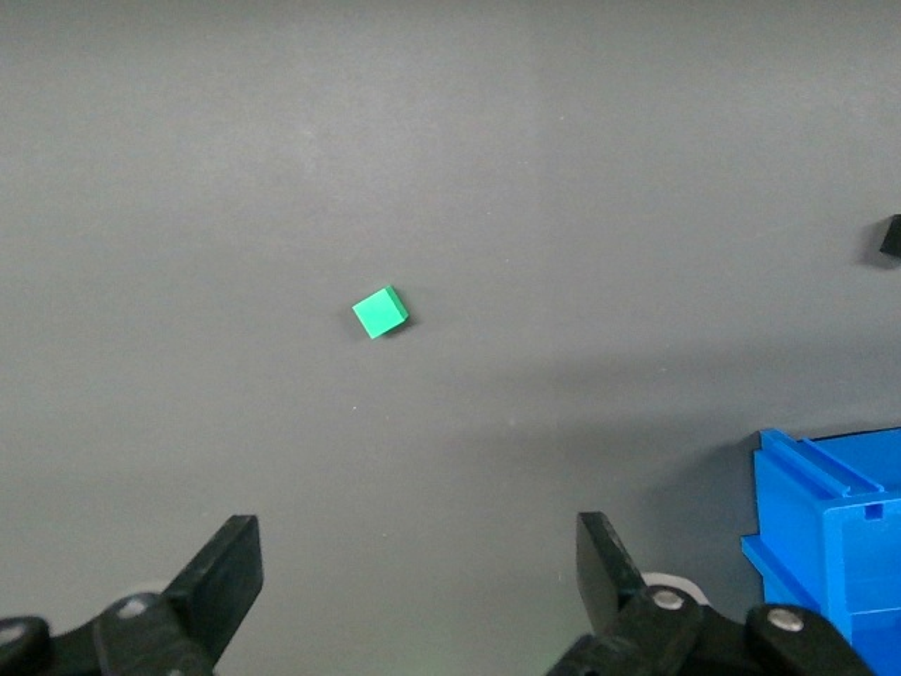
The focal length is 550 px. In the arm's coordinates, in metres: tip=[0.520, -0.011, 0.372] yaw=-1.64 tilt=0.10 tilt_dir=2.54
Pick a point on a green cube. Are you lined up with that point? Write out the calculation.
Green cube: at (380, 313)
Going straight down, the gripper lands at: (463, 341)
Gap right in the picture ≈ -0.075 m
Gap up in the picture ≈ 0.032 m
Picture right, in the arm's axes = (cos(yaw), sin(yaw)) = (cos(-1.64), sin(-1.64)) = (-0.069, -0.998)
Picture up, in the arm's axes = (-sin(yaw), cos(yaw)) = (0.998, -0.069)
Move = gap right * picture right + gap up * picture up = -0.075 * (-0.069, -0.998) + 0.032 * (0.998, -0.069) = (0.037, 0.073) m
New position = tip + move = (0.520, -0.011) + (0.037, 0.073) = (0.557, 0.062) m
Length of the move = sqrt(0.037^2 + 0.073^2) = 0.082 m
Lined up (within 0.02 m)? 0.082 >= 0.02, so no
